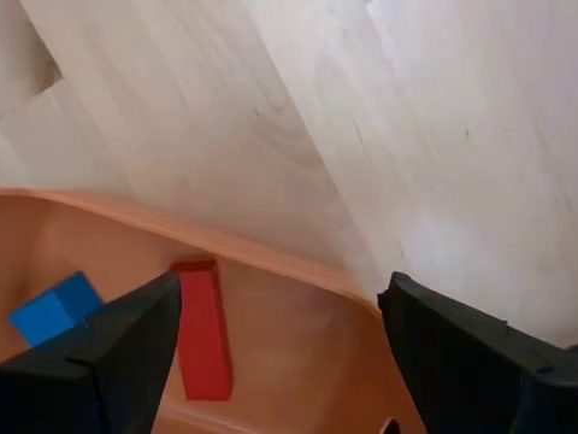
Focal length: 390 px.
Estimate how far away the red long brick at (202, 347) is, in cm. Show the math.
Physical span ≈ 7.9 cm
Edges: (191, 261), (210, 400)
Span in pixels = √((210 - 191)² + (400 - 261)²) = 140 px
Depth = focal length × physical span / span in pixels = 390 × 7.9 / 140 = 22.0 cm
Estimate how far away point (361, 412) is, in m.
0.190
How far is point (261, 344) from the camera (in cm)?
21.8
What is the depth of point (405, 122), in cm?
18.5
